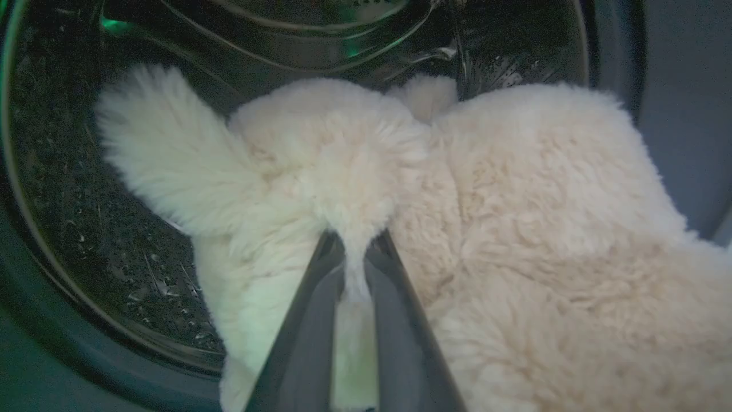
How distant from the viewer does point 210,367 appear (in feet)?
0.585

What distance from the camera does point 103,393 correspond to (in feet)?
0.395

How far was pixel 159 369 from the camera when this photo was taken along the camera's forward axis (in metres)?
0.154

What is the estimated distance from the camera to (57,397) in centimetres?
10.2

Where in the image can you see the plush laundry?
[514, 200]

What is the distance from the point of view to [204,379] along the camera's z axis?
0.168 m
